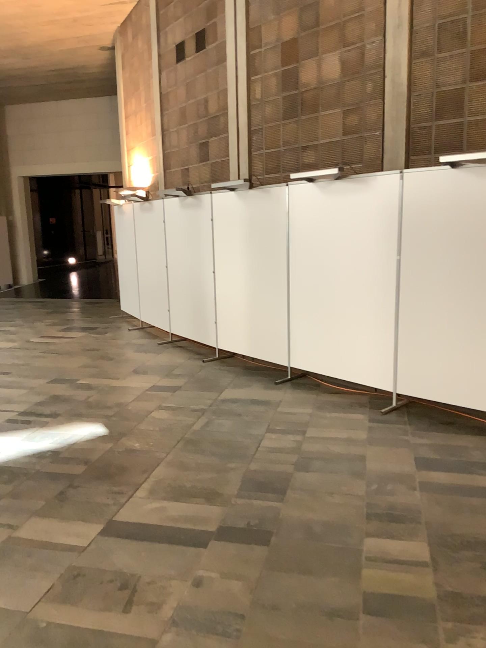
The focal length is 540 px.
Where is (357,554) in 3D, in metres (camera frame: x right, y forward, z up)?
(0.55, 2.59, -1.14)

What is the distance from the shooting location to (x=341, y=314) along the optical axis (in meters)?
4.87

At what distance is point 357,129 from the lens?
15.8ft

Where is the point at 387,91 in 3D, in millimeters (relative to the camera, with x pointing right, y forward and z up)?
(1220, 4523, 1895)

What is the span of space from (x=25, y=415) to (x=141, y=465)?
1.50 m

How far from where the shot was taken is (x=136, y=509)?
10.0 ft

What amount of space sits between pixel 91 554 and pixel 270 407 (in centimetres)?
227

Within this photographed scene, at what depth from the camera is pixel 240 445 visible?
389 cm

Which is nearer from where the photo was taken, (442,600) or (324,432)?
(442,600)

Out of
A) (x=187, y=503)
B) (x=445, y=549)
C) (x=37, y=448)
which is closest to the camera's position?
(x=445, y=549)

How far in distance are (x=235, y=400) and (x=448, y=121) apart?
290 cm

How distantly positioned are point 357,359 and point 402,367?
45cm

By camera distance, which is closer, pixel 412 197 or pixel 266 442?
pixel 266 442

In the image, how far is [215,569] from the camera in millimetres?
2504

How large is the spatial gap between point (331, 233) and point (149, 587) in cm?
334

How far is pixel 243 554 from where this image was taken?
2615 mm

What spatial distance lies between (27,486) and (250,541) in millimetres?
1529

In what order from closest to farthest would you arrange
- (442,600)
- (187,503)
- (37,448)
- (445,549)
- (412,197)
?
1. (442,600)
2. (445,549)
3. (187,503)
4. (37,448)
5. (412,197)

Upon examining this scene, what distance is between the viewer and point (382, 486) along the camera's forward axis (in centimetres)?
324

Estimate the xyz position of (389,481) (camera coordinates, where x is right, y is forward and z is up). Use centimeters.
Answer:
(90, 330, -100)

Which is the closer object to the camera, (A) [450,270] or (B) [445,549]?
(B) [445,549]

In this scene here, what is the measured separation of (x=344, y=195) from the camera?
4.68 m

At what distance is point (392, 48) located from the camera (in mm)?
4465
